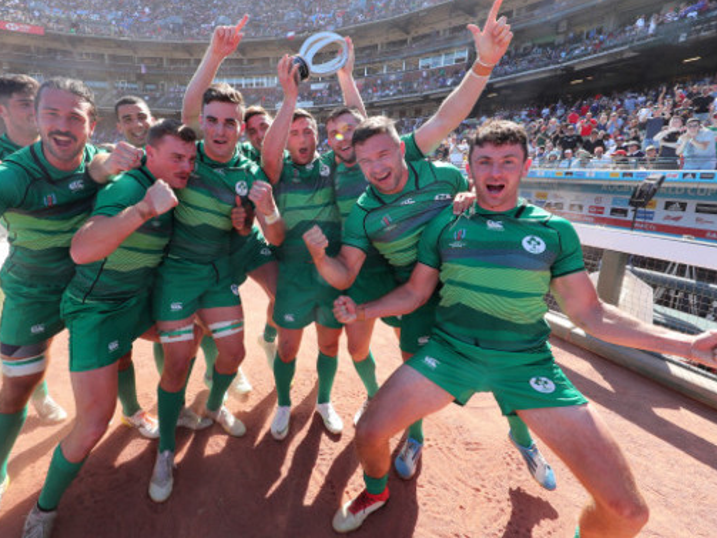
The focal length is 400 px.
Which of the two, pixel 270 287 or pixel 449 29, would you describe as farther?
pixel 449 29

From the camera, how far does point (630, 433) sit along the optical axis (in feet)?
12.4

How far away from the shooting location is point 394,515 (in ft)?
9.04

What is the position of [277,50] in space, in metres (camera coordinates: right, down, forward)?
(-7.68, -20.09, 36.83)

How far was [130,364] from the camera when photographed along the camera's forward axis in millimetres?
3241

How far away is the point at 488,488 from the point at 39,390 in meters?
3.93

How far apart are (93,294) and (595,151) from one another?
616 inches

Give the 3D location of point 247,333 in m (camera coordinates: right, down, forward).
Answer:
(-1.58, 0.91, 5.46)

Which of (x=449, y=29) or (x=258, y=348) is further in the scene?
(x=449, y=29)

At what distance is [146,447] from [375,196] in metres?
2.78

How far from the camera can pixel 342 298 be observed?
8.26 ft

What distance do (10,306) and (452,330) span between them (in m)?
3.06

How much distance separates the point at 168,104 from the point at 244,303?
116 ft

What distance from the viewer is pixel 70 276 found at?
267 cm

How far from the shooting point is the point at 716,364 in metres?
2.20

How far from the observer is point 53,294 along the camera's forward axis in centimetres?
263

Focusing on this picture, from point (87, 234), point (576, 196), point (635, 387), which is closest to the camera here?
point (87, 234)

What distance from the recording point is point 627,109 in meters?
19.9

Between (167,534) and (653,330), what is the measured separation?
10.5ft

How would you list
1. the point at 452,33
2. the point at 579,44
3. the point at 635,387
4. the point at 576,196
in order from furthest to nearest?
the point at 452,33, the point at 579,44, the point at 576,196, the point at 635,387

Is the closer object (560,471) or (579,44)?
(560,471)

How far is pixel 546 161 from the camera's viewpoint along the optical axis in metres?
16.4

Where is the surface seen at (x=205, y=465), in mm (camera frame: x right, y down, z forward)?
(-1203, 1543, 2987)
